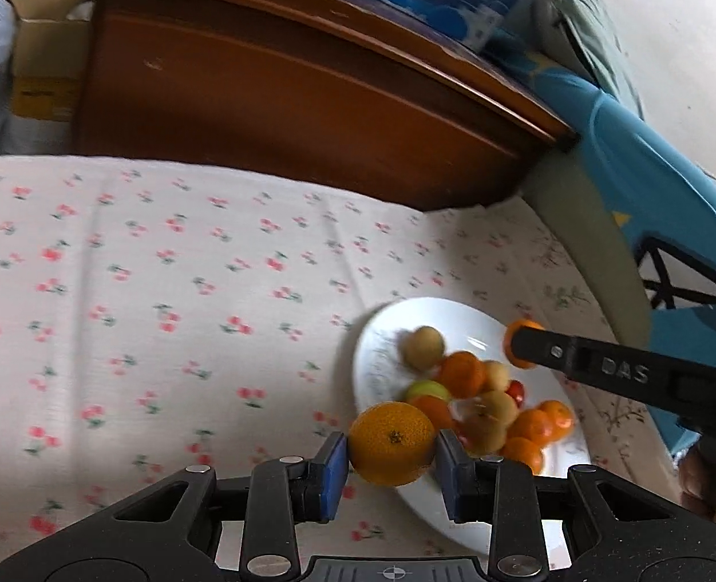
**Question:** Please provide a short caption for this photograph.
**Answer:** Robotic gripper with fruit above a patterned cloth

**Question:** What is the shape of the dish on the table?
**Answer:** The dish is round.

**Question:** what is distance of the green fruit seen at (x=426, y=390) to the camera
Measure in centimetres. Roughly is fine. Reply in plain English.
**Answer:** From where the picture was taken, the green fruit seen at (x=426, y=390) is about 24 centimetres away.

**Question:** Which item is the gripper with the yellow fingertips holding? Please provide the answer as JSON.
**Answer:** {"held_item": "an orange fruit", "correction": "The fingertips are blue, not yellow."}

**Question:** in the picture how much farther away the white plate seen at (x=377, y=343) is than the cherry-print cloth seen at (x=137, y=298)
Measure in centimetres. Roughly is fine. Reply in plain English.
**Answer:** Seen from the camera, the white plate seen at (x=377, y=343) lies further off than the cherry-print cloth seen at (x=137, y=298) by about 5 centimetres.

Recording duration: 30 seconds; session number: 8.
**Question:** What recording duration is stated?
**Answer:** The stated recording duration is 30 seconds.

